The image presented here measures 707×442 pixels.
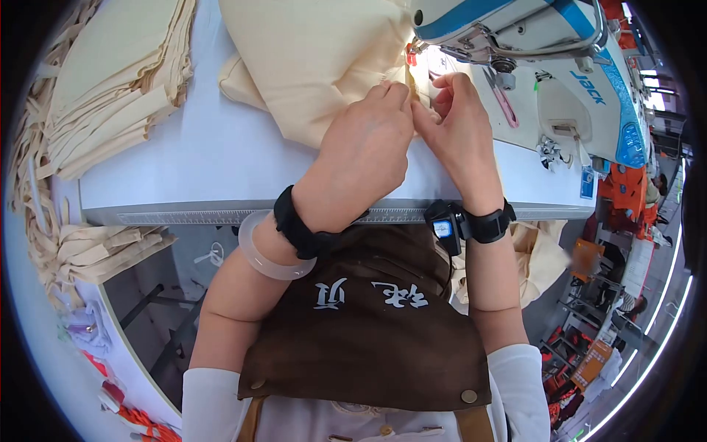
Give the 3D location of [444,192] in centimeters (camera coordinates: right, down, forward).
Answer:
(11.6, -3.2, 27.1)

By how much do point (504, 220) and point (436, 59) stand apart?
0.210m

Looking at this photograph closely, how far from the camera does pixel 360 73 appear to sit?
207mm

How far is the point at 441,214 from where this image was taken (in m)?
0.221

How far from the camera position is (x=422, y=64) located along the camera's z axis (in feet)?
0.735

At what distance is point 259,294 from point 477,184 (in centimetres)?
23.6

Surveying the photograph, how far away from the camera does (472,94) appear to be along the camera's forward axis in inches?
7.10

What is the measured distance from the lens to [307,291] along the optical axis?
278 millimetres

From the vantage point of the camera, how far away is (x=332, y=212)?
163mm

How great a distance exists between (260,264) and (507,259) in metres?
0.274

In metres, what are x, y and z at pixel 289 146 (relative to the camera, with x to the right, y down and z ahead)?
(-0.062, -0.070, 0.209)

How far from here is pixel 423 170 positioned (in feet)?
0.855

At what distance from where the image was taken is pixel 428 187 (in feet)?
0.874

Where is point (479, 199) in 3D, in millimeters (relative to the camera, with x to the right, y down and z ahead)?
(124, -18, 196)

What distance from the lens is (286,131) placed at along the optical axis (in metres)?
0.181

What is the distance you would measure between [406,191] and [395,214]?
3.2 cm
